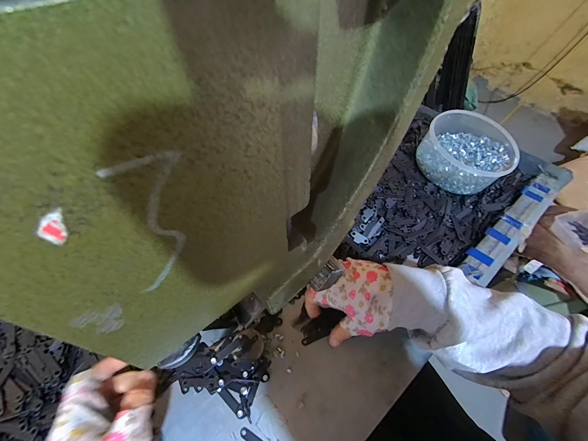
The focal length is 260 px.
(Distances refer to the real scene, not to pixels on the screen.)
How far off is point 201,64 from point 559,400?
0.39 meters

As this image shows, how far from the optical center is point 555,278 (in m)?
0.72

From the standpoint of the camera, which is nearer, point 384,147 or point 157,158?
point 157,158

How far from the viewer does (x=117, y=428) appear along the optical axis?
0.21 metres

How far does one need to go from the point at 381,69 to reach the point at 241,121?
0.285ft

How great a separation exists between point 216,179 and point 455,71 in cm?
188.7

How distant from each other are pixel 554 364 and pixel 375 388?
6.93 inches

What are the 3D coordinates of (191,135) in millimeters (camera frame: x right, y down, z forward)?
(-24, -19, 60)

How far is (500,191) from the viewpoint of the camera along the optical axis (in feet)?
1.55

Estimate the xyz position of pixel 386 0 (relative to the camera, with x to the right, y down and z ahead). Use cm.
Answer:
(3.7, -8.9, 10.6)

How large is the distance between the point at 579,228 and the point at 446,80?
1136 mm

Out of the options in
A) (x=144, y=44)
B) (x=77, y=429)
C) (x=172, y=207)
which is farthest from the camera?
(x=77, y=429)

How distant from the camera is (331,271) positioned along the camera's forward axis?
0.17 m

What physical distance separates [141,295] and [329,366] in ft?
0.97

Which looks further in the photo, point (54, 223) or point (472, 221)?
point (472, 221)

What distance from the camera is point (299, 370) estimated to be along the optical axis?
313mm

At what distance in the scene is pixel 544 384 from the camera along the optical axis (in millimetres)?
259

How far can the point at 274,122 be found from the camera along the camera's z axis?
0.07 m

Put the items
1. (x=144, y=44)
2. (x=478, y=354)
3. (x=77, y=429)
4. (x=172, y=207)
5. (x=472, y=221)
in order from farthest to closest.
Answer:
(x=472, y=221) > (x=478, y=354) > (x=77, y=429) > (x=172, y=207) > (x=144, y=44)

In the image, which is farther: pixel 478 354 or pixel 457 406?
pixel 457 406

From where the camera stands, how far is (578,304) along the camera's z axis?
696 millimetres

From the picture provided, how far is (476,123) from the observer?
0.50 meters

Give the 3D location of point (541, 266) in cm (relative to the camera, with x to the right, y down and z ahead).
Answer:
(69.8, 12.9, 74.1)
